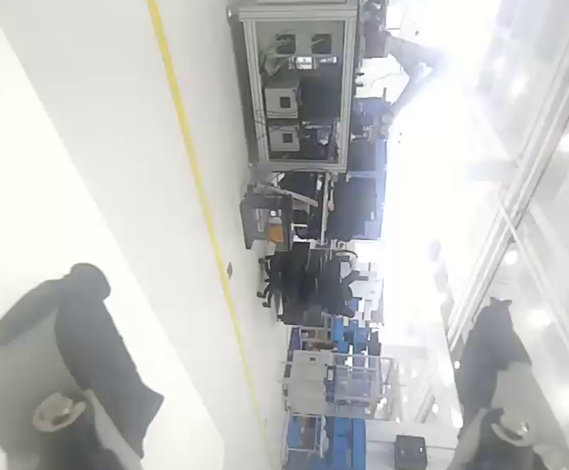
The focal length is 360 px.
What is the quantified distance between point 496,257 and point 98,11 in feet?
21.239

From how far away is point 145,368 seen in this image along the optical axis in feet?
1.749

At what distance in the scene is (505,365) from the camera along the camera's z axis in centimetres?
9.2

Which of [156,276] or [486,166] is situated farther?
[486,166]

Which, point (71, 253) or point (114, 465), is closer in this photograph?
point (114, 465)

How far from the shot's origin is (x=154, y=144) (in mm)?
1846

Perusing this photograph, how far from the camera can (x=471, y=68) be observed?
690.3 centimetres

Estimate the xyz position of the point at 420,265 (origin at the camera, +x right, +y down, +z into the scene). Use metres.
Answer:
(2.582, 0.625, 6.800)

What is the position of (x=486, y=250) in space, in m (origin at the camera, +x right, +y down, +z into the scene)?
(3.545, 0.321, 6.300)

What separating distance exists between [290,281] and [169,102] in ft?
9.187

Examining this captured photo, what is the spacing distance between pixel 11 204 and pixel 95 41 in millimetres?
1319

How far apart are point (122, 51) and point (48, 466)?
1790 millimetres

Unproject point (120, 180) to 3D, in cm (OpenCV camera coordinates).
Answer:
(-66.6, -19.9, 159.5)

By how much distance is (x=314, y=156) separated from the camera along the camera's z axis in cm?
349.8

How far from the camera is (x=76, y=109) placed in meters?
1.364

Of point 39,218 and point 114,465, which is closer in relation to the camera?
point 114,465

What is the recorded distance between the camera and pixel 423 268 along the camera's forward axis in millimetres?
6813

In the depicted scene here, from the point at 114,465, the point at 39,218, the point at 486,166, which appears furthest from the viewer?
the point at 486,166

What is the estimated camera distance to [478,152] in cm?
637.4

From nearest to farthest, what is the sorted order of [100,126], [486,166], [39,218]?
[39,218], [100,126], [486,166]

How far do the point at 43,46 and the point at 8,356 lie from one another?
56.90 inches

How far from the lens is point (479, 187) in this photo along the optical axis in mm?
6349

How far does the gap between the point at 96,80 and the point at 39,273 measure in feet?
4.230
